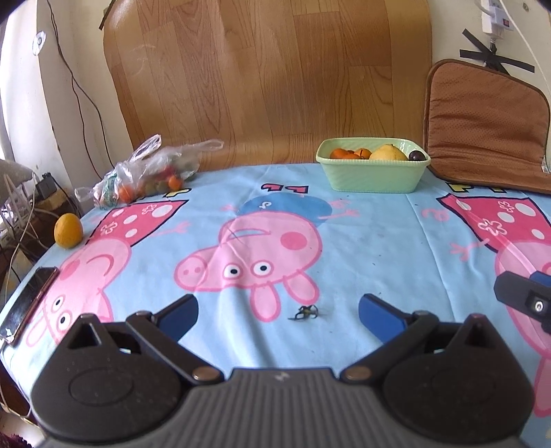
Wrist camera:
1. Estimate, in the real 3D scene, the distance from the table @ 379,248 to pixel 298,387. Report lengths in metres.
0.216 metres
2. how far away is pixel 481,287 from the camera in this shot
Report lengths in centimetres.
17.6 centimetres
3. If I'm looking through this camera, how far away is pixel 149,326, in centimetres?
7.9 centimetres
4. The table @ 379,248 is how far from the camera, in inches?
9.7 inches
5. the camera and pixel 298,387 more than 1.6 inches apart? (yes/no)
yes
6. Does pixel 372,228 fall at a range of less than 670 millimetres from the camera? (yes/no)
yes
